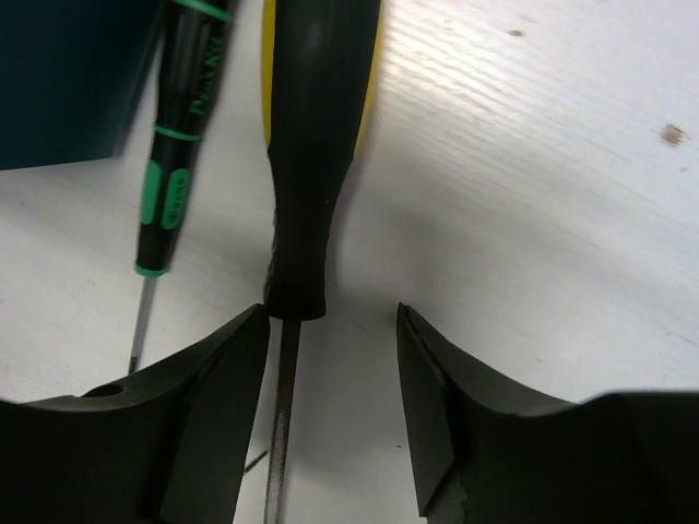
(1) If a divider is placed between the black-and-yellow screwdriver located at [321, 44] and the black-handled screwdriver located at [194, 22], on which side of it in the image does the black-handled screwdriver located at [194, 22] end up, right or left?
[A] left [B] right
Solution: A
(2) If a vertical crop line were drawn between the black-and-yellow screwdriver located at [321, 44] and the black-handled screwdriver located at [194, 22], which side, left or right, should you keep to retain the black-and-yellow screwdriver located at [321, 44]?
[A] right [B] left
Solution: A
